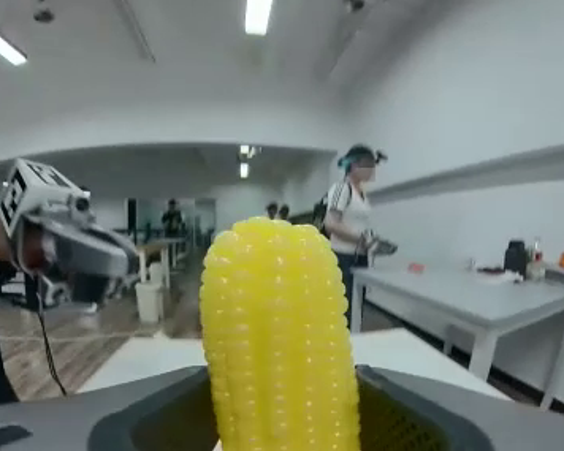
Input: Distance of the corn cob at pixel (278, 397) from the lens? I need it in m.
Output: 0.07 metres.
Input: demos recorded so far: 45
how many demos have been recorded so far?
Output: 45 demos
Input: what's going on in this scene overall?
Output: a bright yellow corn cob is right in front of the camera, between the dark jaws of a gripper. behind it is a white room with tables, where a person in a white top and headgear stands on the right and another gripper-like device shows on the left. a few more people are further back.
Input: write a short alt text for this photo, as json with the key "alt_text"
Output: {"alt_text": "a yellow corn cob held up close to the camera in a white room with tables and people in the background"}
